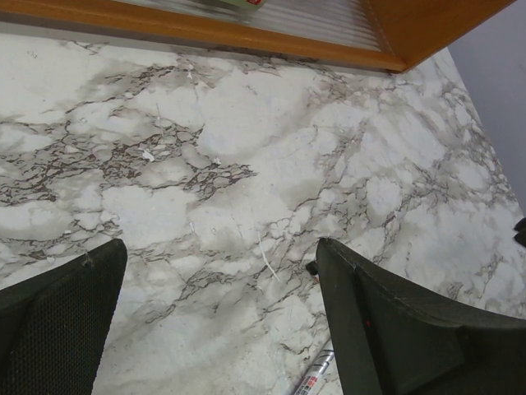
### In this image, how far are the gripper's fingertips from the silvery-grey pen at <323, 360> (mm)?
Approx. 165 mm.

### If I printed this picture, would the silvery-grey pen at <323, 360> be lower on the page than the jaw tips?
Yes.

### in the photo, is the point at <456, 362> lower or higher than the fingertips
Lower.

